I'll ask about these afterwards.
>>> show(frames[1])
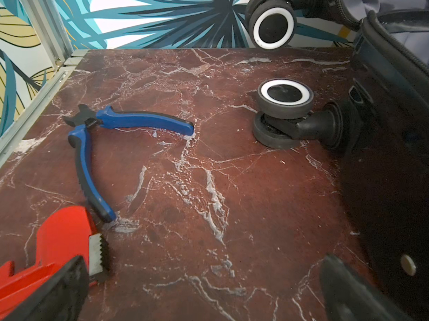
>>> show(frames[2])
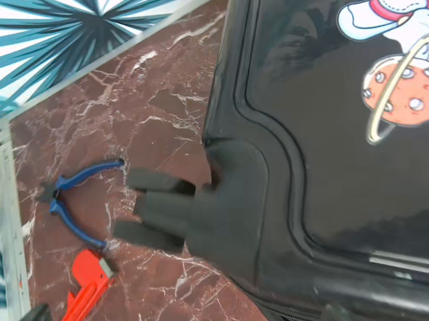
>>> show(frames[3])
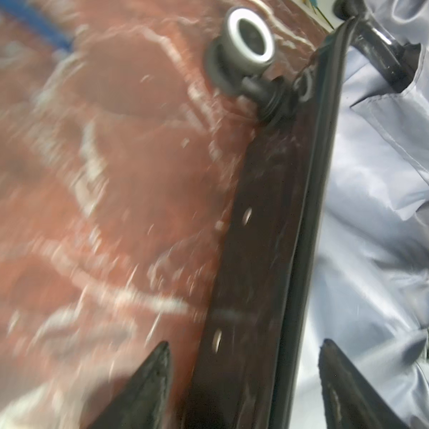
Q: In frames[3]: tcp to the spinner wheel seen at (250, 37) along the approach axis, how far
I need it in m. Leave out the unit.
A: 0.220
